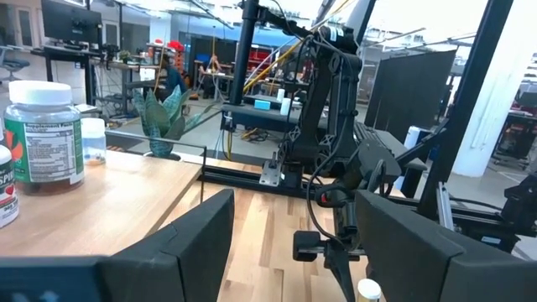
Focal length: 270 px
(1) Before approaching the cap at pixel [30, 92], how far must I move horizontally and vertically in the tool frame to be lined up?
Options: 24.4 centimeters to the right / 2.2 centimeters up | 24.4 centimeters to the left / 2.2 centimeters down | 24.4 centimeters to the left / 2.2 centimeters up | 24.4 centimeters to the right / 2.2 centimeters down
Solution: 24.4 centimeters to the left / 2.2 centimeters up
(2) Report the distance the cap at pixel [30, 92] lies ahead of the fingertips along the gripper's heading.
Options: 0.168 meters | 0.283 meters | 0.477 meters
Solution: 0.168 meters
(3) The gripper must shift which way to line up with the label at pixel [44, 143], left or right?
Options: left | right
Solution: left
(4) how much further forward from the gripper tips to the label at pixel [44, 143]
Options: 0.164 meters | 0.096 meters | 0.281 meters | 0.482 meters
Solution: 0.164 meters
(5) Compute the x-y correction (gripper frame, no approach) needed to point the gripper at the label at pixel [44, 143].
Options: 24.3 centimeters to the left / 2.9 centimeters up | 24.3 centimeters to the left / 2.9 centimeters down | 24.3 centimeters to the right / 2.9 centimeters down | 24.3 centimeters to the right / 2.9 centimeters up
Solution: 24.3 centimeters to the left / 2.9 centimeters down
